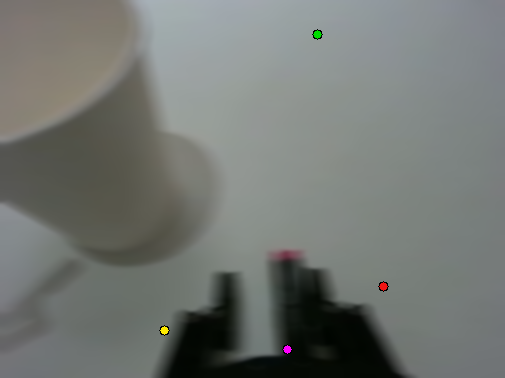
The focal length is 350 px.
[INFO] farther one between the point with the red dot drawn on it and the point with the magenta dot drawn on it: the point with the red dot drawn on it
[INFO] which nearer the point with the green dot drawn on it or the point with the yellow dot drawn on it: the point with the yellow dot drawn on it
